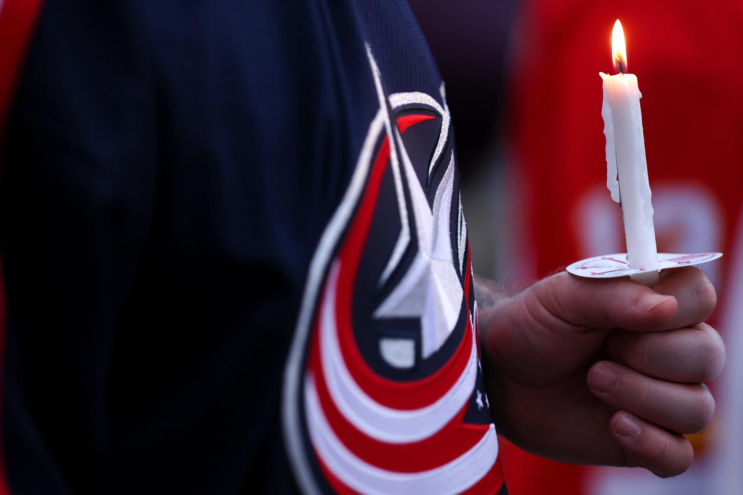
<question>Distance from camera: which is greater, the spot at pixel (594, 338) or the spot at pixel (57, 265)?</question>
<answer>Farther: the spot at pixel (594, 338)</answer>
<question>Distance between the spot at pixel (310, 132) and the lit candle @ (628, 159) please</question>
<answer>It's about 13.0 cm.</answer>
<question>How far is the lit candle @ (628, 159) from me, looking through this camera?</question>
<answer>Looks like 29.6 cm.</answer>
<question>Given 40 cm, is the spot at pixel (217, 186) nearer the camera than that? Write 1 for yes and 0 for no.</question>
<answer>1</answer>
<question>Can you tell how far the spot at pixel (310, 132) is from the camera?</question>
<answer>29.6 cm or so.</answer>
<question>The spot at pixel (217, 186) is how far from the spot at pixel (594, 338)?</question>
<answer>Best guess: 23.2 cm.</answer>
